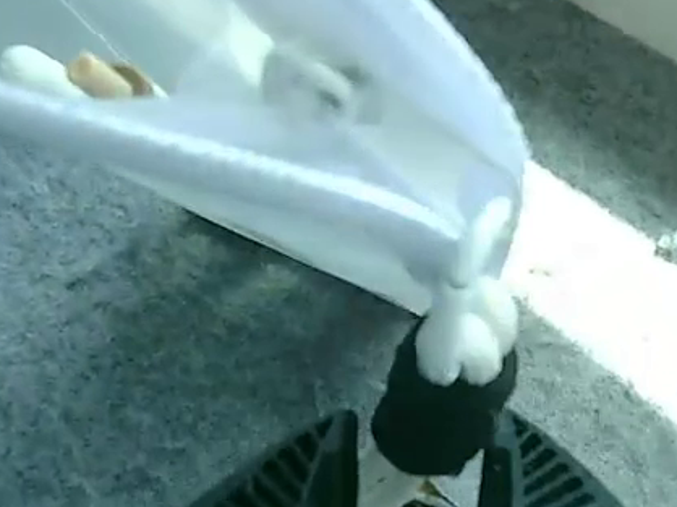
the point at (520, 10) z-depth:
42 centimeters
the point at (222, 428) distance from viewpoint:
24 centimeters
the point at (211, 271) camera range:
28 centimeters
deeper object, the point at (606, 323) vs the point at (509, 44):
the point at (509, 44)
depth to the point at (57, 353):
26 centimeters
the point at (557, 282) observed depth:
29 centimeters
